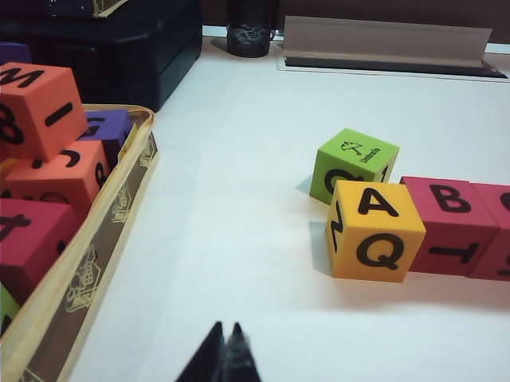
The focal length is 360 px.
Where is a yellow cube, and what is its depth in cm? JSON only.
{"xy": [374, 226], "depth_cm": 22.8}
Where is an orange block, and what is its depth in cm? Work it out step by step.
Pixel: (43, 118)
Opposite edges: (43, 65), (43, 160)
Size in pixels = 160 - 65 = 95 px
Actual size: about 7.1 cm
Distance from the camera = focal length * actual size / size in pixels = 360 * 7.1 / 95 = 26.9 cm
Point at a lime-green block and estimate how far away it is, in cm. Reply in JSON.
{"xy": [353, 155], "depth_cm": 29.5}
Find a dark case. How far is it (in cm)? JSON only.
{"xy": [128, 57], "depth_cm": 38.3}
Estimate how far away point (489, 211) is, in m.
0.248
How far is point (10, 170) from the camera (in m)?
0.251
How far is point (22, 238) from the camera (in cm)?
20.1
